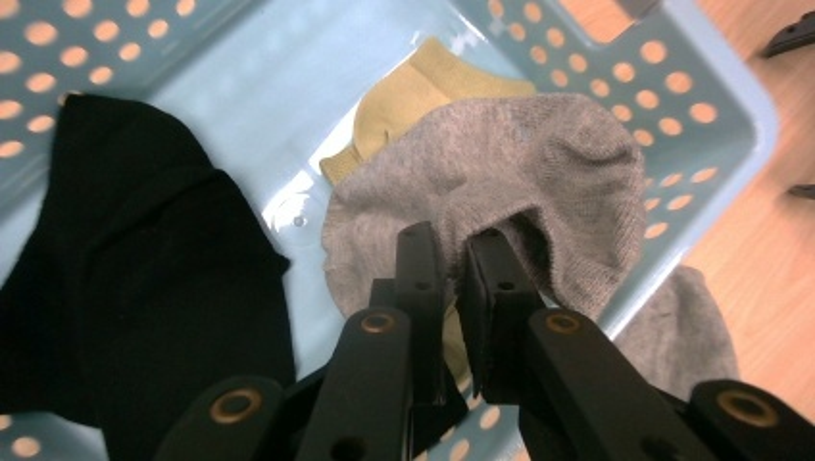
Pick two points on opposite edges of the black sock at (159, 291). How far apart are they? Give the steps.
Real span ≈ 11.4 cm
Endpoints: (25, 247), (289, 335)
Apparent span = sqrt((289 - 25)^2 + (335 - 247)^2) = 278 px
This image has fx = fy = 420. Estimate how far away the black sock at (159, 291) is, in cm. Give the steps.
Depth = focal length * real span / apparent span = 420 * 11.4 / 278 = 17.2 cm
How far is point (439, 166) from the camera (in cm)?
12.8
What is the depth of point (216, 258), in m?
0.17
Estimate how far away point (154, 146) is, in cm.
17.5
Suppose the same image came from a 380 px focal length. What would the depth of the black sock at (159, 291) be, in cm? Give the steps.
Depth = focal length * real span / apparent span = 380 * 11.4 / 278 = 15.6 cm
